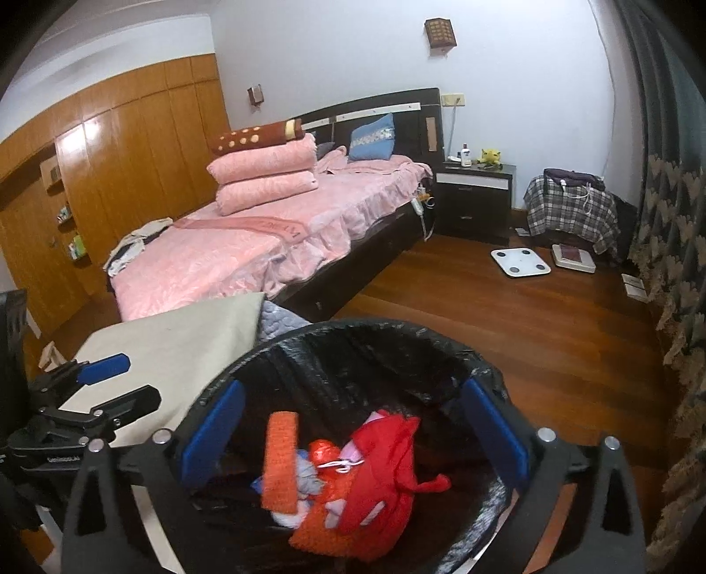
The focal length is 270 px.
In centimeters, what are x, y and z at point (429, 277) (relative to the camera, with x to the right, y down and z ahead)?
(39.2, -12.5, 135.4)

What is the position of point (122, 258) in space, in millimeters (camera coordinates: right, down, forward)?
(-1461, -274, 1232)

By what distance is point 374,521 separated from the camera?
215 millimetres

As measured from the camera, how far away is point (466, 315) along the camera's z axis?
3.539 feet

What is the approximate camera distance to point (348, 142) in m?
2.043

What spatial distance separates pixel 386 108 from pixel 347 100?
42.8 cm

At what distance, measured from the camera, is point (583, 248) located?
3.992 feet

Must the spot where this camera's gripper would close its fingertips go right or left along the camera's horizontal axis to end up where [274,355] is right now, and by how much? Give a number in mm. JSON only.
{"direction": "left", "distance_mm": 104}

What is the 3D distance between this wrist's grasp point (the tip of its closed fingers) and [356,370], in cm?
23.6

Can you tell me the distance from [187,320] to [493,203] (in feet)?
5.220

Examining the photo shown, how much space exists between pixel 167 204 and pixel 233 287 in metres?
2.796

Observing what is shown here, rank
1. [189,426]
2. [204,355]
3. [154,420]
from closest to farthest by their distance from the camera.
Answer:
1. [189,426]
2. [154,420]
3. [204,355]

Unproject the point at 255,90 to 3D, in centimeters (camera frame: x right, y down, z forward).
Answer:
(-110.4, -238.3, 223.0)

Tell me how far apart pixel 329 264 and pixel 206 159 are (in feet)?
9.859

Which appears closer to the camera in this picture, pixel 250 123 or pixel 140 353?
pixel 140 353

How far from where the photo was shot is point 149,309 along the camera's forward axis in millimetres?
649

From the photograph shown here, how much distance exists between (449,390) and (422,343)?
65mm

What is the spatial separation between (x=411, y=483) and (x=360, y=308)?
101.0 cm

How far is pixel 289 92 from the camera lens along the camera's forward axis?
2.103 meters

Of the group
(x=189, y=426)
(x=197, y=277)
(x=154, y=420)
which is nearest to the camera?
(x=189, y=426)

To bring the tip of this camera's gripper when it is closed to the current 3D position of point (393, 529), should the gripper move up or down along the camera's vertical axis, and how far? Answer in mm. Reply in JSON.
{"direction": "down", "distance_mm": 197}

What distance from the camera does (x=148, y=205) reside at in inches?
93.07

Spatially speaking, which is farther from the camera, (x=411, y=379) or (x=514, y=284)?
(x=514, y=284)

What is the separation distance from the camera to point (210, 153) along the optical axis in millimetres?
2804

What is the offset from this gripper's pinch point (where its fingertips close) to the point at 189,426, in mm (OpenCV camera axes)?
(-60, 9, -52)

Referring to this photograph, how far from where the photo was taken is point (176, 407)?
0.290 meters

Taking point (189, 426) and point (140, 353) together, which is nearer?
point (189, 426)
